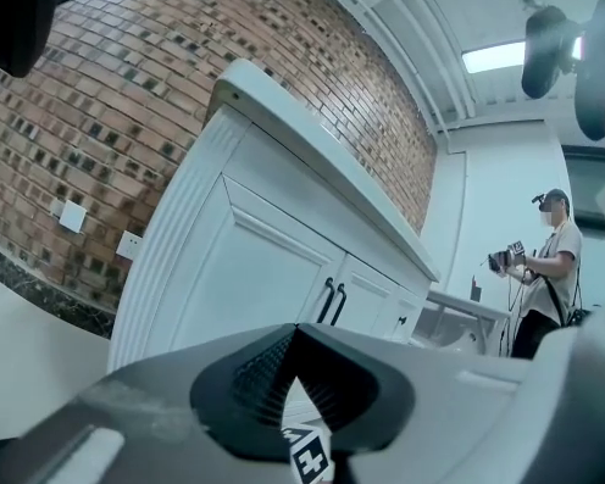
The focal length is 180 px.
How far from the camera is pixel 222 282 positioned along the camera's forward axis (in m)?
0.252

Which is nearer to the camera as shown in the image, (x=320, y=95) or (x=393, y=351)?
(x=393, y=351)

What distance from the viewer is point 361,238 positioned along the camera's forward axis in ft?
1.344

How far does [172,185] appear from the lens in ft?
0.623

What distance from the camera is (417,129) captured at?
145.5cm

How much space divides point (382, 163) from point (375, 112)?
36.5cm

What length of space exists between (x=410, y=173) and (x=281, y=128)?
1.598m

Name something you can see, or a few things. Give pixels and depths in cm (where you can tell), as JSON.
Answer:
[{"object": "person", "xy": [548, 268]}, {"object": "cabinet", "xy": [247, 281], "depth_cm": 27.5}]

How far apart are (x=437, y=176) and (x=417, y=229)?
0.709m

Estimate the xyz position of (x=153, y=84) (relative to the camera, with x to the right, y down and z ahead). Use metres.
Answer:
(-0.531, -0.562, 0.403)

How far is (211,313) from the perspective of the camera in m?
0.249

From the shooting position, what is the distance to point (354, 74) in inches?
35.98

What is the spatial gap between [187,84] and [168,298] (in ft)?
2.484

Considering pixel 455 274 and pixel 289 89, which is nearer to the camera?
pixel 289 89

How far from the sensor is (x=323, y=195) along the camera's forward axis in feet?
1.077

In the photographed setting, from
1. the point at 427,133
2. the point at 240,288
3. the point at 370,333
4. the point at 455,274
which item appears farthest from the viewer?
the point at 427,133

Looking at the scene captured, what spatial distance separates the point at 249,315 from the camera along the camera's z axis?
11.29 inches

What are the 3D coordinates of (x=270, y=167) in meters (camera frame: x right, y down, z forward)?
(-0.048, -0.112, 0.261)
